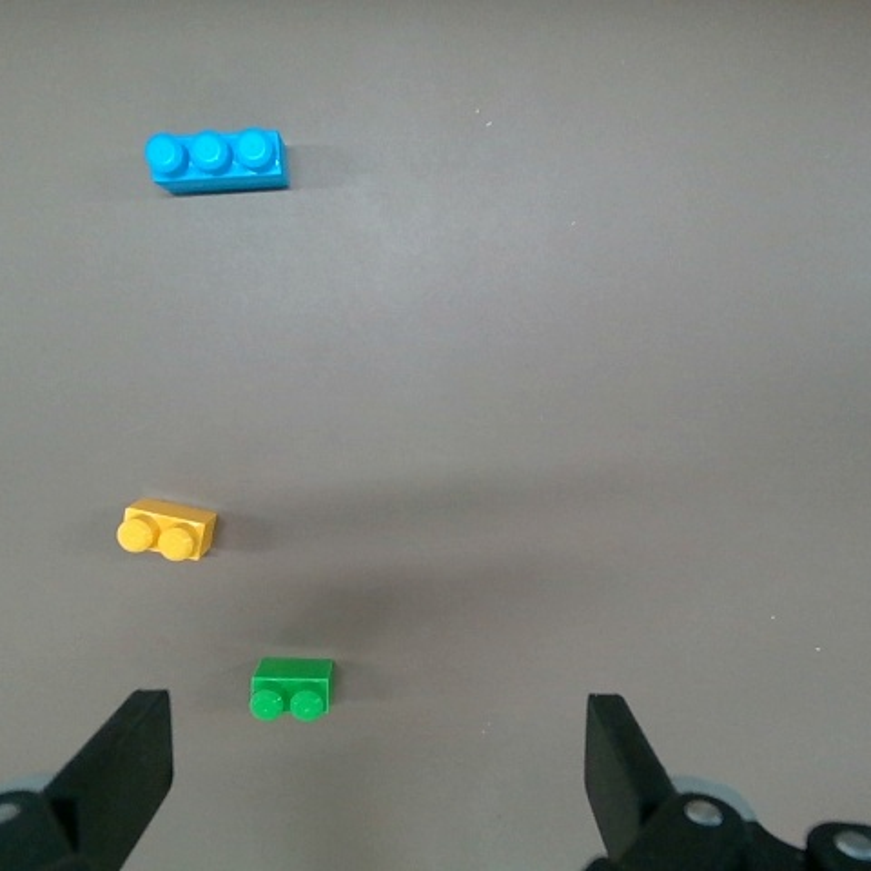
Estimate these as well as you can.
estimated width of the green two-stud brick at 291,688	2.6 in
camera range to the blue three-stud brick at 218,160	19.8 in
